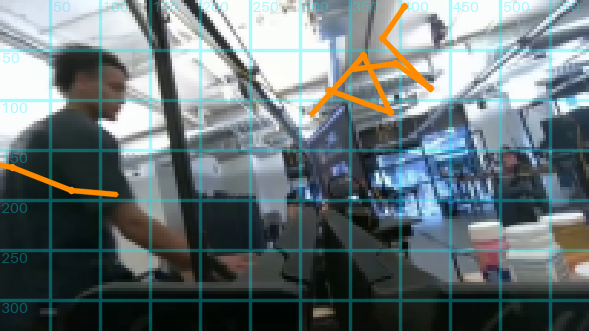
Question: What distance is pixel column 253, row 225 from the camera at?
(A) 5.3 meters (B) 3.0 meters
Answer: A

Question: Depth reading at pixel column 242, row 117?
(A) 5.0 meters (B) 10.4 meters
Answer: A

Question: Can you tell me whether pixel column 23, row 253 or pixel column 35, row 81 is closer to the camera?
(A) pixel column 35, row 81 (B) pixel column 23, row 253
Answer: B

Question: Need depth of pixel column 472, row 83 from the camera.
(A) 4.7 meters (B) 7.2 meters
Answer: A

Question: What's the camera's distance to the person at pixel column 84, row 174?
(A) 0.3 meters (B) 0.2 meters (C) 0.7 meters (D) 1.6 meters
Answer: C

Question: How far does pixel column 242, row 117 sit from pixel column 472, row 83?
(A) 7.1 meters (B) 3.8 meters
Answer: B

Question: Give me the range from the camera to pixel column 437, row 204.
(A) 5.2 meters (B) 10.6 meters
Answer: A

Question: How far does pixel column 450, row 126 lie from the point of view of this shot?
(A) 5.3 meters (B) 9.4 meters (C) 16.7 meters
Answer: A

